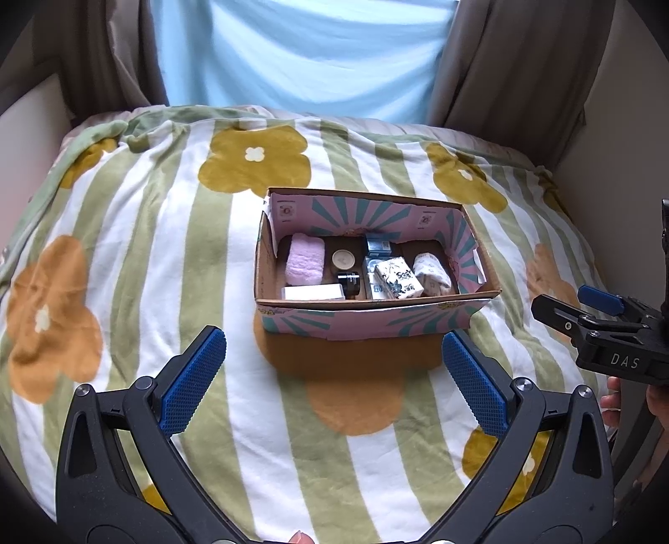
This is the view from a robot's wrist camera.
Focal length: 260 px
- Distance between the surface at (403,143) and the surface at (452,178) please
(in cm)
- 17.4 cm
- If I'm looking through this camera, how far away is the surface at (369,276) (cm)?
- 37.2 cm
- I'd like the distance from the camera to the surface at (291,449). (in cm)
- 25.0 cm
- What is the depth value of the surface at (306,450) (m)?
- 0.254 m
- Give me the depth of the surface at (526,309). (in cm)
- 42.9 cm
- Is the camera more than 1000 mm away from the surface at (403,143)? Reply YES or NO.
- NO
